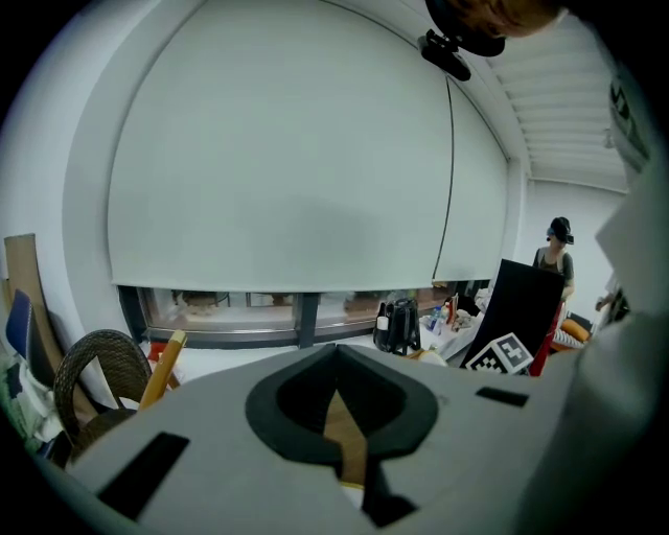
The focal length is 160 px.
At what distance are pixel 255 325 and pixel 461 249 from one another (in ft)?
5.246

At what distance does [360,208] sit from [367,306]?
2.646 ft

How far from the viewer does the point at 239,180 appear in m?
0.453

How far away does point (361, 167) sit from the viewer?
602 mm

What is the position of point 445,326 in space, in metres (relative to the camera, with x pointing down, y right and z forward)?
(0.527, 0.981, 1.170)

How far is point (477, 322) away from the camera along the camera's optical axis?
4.142ft

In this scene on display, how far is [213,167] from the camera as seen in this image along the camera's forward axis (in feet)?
1.328

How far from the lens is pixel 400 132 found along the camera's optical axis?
0.622 meters

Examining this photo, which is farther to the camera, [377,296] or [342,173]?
[377,296]

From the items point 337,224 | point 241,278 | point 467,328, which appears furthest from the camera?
point 467,328

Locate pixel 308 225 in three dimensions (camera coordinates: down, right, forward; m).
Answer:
(-0.159, -0.096, 0.588)

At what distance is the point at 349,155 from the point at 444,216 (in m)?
0.754

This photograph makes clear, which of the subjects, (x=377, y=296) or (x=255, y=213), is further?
(x=377, y=296)

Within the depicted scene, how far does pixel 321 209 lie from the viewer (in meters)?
0.590

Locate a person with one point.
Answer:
[554,256]

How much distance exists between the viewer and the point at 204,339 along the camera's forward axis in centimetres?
63.5

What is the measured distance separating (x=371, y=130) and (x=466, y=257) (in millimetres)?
1285

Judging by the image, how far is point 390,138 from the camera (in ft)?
2.007
